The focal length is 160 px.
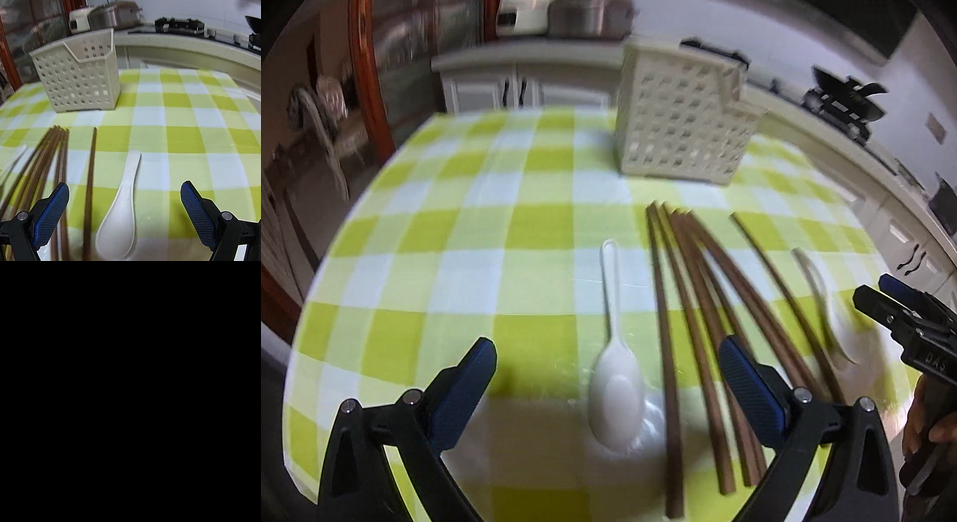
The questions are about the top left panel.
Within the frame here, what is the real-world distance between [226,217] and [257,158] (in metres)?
0.183

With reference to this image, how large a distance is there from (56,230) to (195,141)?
0.735ft

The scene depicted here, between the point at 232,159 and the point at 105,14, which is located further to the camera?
the point at 105,14

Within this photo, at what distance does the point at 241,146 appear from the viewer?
0.665 feet

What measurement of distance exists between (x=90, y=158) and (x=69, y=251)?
131 millimetres

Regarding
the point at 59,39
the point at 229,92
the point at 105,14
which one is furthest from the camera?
the point at 59,39

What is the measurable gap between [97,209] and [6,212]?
5.81 inches

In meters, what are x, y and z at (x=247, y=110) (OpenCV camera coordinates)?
(0.258, -0.050, 0.271)

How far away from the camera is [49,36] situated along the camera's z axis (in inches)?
42.61

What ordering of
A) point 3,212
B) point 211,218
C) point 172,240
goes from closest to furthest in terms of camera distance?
point 211,218
point 172,240
point 3,212

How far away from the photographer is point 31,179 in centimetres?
19.4

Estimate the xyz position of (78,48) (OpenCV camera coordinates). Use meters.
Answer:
(-0.108, -0.179, 0.288)

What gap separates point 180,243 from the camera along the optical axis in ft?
0.393

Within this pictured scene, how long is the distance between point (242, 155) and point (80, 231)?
243 mm

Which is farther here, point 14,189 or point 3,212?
point 14,189

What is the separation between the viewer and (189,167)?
0.619 feet

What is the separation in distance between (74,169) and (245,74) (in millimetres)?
534

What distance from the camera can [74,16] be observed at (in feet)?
2.849

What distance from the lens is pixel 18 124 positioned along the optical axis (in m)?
0.316

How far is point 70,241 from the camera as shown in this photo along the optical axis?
12.8cm

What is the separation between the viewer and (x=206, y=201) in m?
0.085

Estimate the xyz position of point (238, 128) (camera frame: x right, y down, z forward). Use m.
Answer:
(0.196, -0.008, 0.233)

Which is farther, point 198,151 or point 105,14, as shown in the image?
point 105,14
